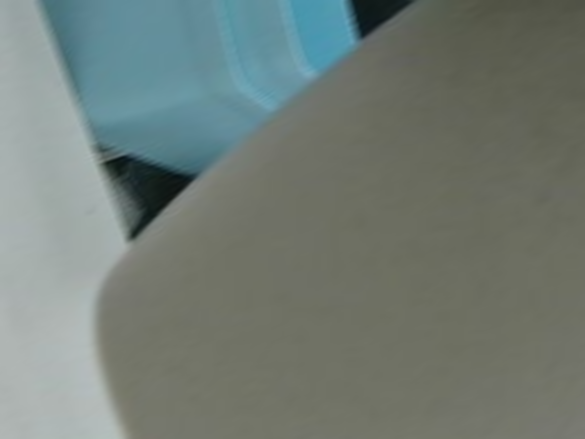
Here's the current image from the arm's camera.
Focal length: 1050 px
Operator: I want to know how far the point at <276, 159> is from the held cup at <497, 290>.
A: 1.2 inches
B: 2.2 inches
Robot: A
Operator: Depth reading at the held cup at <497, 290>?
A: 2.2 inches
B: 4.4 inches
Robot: B
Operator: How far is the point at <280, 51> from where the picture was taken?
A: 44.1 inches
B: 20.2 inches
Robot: B
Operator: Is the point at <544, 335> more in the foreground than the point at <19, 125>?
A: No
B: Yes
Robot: B
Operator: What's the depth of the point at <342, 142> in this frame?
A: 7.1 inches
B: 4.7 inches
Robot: B
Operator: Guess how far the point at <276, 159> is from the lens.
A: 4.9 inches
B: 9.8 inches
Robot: A
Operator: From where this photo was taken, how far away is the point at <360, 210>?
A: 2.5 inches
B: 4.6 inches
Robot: B
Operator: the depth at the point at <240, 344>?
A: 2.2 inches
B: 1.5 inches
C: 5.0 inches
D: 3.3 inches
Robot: C
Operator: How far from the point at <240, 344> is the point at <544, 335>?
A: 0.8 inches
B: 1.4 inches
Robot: B
